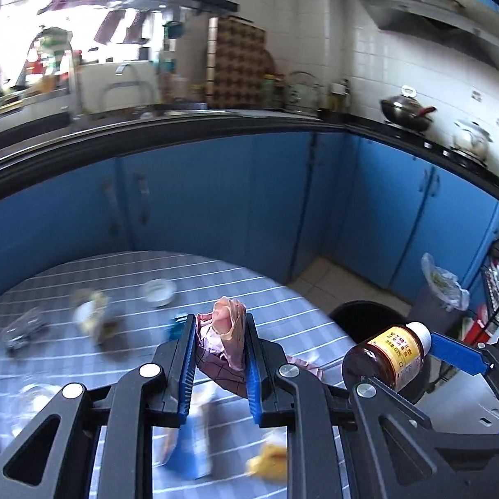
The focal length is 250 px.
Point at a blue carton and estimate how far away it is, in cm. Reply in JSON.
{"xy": [189, 448], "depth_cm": 16.6}
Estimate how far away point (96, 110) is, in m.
0.640
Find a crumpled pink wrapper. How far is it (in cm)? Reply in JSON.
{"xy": [228, 329], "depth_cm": 10.1}
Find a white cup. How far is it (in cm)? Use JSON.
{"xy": [159, 292], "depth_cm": 31.3}
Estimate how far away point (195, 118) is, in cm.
47.5
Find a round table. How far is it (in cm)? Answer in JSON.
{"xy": [282, 312], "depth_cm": 30.1}
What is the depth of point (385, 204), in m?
1.000
